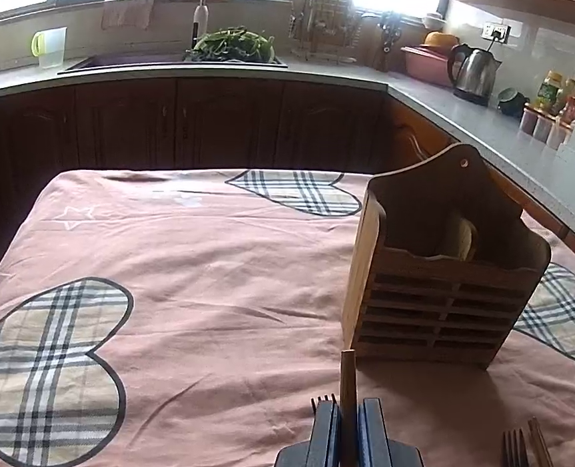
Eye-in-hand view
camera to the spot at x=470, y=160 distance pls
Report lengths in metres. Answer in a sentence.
The spot at x=470, y=160 is at a depth of 0.310 m.
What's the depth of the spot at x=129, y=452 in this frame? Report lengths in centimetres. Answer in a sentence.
The spot at x=129, y=452 sits 23.7 cm from the camera.
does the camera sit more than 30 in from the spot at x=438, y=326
No.
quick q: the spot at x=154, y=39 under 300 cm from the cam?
Yes.
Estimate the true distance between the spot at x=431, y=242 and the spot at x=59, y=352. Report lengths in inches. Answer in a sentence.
In the real scene, the spot at x=431, y=242 and the spot at x=59, y=352 are separated by 13.2 in, point to point.
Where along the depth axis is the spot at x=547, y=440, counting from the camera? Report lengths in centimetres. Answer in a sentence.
The spot at x=547, y=440 lies at roughly 26.5 cm from the camera.
